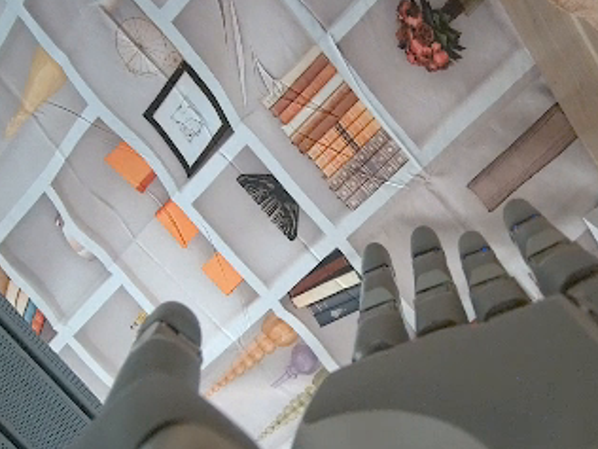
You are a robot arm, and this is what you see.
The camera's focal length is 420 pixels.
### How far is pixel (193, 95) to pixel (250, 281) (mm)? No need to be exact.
258 millimetres

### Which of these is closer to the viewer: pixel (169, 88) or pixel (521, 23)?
Pixel (521, 23)

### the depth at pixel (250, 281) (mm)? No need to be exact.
663 millimetres

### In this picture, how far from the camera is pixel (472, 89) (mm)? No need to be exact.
515 millimetres

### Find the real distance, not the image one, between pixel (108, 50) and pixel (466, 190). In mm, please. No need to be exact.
512 millimetres

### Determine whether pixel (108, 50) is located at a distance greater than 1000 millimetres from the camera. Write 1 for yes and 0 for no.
0

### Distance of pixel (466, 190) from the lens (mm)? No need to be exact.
548 millimetres

